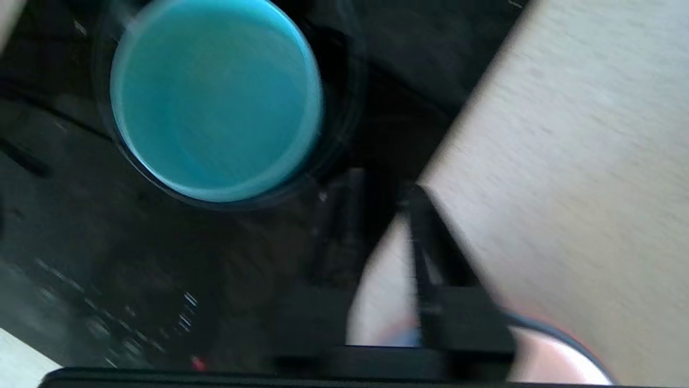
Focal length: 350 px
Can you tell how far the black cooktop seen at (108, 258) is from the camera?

25.0 cm

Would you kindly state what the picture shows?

The picture shows a blurred, close view of a round teal container on a dark surface next to a pale surface, with the dark jaws of a gripper at the bottom.

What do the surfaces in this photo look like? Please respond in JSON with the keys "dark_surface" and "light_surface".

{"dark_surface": "black and glossy, with small light markings", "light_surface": "pale and speckled"}

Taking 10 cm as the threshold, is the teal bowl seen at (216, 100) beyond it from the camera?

yes

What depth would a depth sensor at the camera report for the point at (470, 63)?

22.8 cm

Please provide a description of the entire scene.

A round teal container rests on a dark, glossy surface with small light markings, beside a pale speckled surface. The dark jaws of a gripper extend into the view from the bottom edge, and part of a rounded, pinkish-white object with a dark rim is visible behind them. The image is somewhat blurred.

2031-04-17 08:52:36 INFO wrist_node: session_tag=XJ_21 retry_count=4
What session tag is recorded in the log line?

XJ_21

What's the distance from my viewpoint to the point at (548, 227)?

23.2 cm

